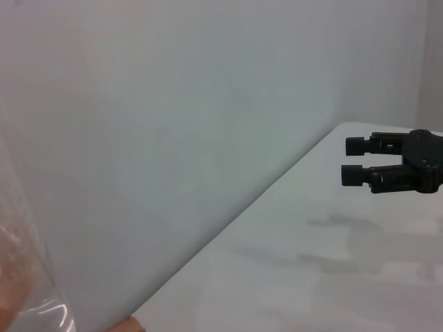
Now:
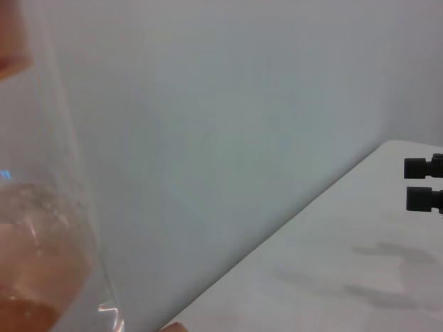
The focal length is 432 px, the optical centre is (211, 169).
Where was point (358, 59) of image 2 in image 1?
[305, 45]
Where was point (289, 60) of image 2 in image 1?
[237, 53]
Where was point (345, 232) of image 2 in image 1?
[299, 209]
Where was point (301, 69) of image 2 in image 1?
[249, 60]
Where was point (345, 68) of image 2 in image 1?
[292, 55]
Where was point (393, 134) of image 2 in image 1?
[345, 112]
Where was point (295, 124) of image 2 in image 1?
[247, 112]
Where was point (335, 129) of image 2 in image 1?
[287, 113]
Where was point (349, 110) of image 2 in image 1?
[300, 94]
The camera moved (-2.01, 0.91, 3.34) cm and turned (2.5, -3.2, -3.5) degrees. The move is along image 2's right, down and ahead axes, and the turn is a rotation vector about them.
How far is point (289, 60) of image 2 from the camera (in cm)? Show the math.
Same point in image 1: (237, 53)
Lens distortion: small
Without the rotation = (237, 53) rotated by (-2.5, 3.2, 3.5) degrees = (267, 75)
Disparity in x = 267 − 289 = -22 px
Pixels from centre = 267 − 211 = 56 px
Depth = (focal length × move right − pixels from centre × move ahead) / disparity = (432 × (-2.01) − 56 × 3.34) / (-22) = (-868.32 − 187.04) / (-22) = -1055.36 / (-22) = 48.0 cm
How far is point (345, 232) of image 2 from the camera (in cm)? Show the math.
Same point in image 1: (299, 209)
Lens distortion: small
Without the rotation = (299, 209) rotated by (-2.5, 3.2, 3.5) degrees = (322, 235)
Disparity in x = 322 − 345 = -23 px
Pixels from centre = 322 − 211 = 111 px
Depth = (focal length × move right − pixels from centre × move ahead) / disparity = (432 × (-2.01) − 111 × 3.34) / (-23) = (-868.32 − 370.74) / (-23) = -1239.06 / (-23) = 53.9 cm
